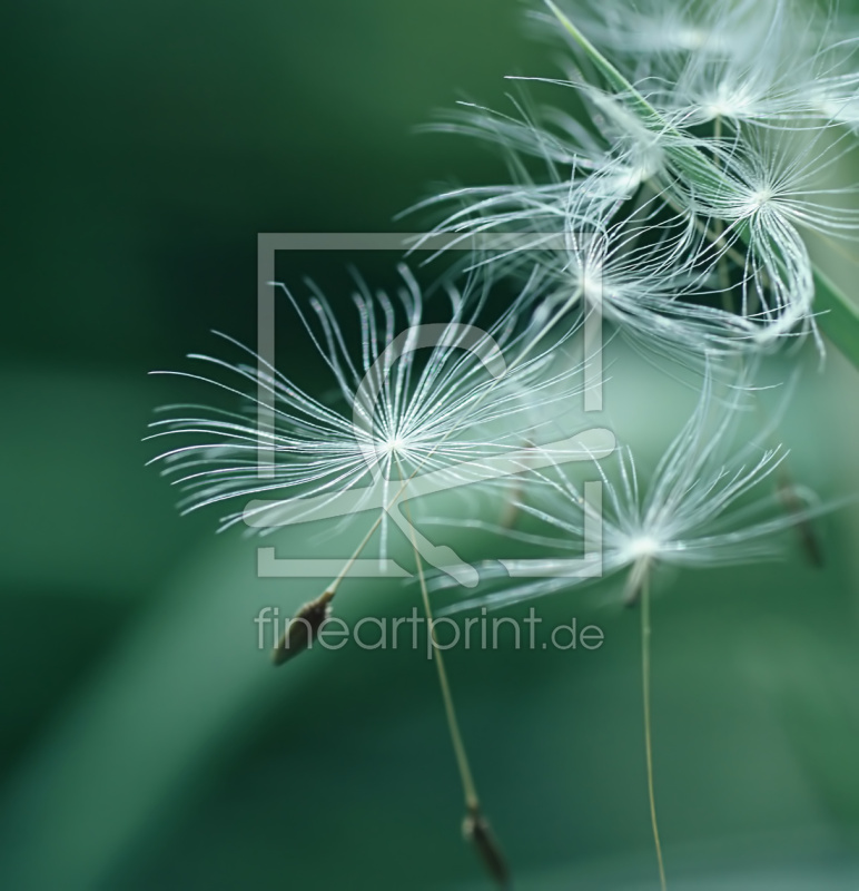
### The white wispy plume at column 371, row 410: how long?
0.6 inches.

### What's the biggest dimension of the thin stem at column 444, row 677?
0.4 inches.

